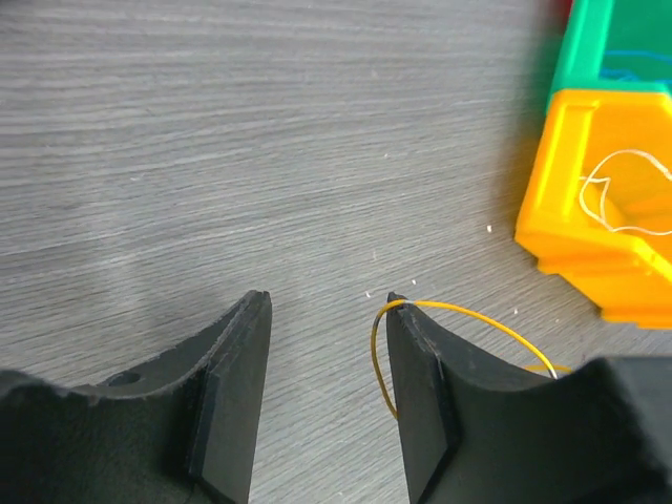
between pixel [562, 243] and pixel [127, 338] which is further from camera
pixel [562, 243]
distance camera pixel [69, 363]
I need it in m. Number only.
0.157
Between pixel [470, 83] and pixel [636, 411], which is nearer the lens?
pixel [636, 411]
